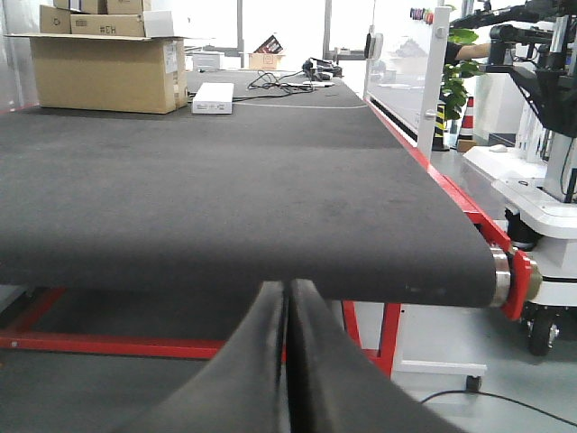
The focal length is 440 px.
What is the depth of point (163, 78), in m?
1.475
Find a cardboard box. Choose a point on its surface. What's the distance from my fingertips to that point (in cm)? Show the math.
Where the fingertips would meet: at (288, 313), depth: about 12.0 cm
Cardboard box: at (55, 20), depth: about 148.0 cm
Forward = object depth - fingertip depth = 148.0 - 12.0 = 136.0 cm
Right of the fingertips: about -76.6 cm
Down from the fingertips: about -62.9 cm
Straight-line distance = sqrt(forward^2 + right^2 + down^2) = sqrt(136.0^2 + (-76.6)^2 + (-62.9)^2) = 168.3 cm
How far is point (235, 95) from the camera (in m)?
2.101
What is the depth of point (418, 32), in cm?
125.7
